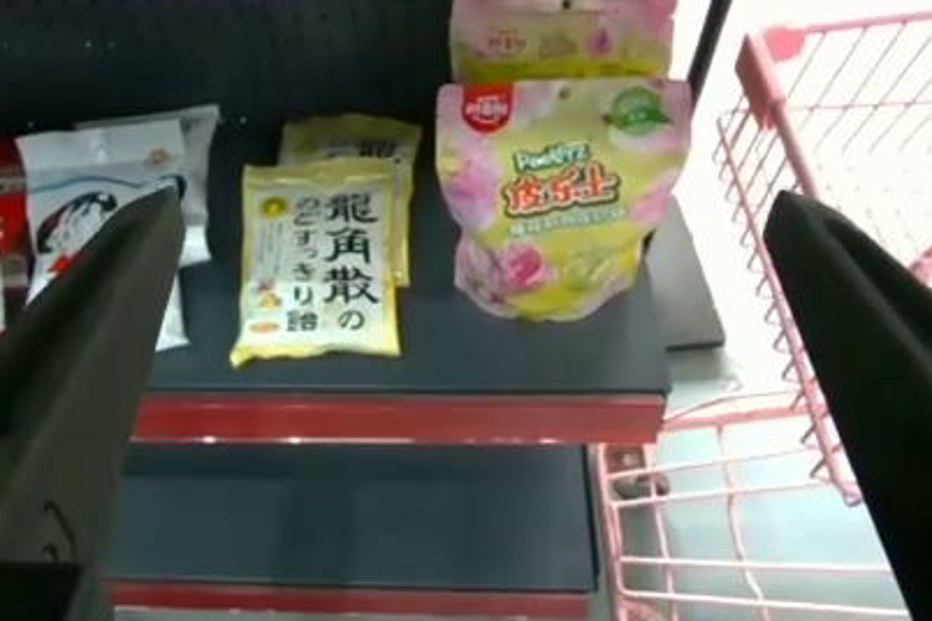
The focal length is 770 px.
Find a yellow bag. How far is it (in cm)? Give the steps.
Location: (318, 205)
Opposite edges: (243, 263), (389, 261)
Span in the image = √((389 − 243)² + (263 − 261)²) = 146 px
Real span ≈ 11.9 cm
Distance = focal length × real span / span in the image = 770 × 11.9 / 146 = 62.8 cm
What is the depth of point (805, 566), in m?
0.963
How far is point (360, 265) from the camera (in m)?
0.622
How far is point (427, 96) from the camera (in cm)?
71.7
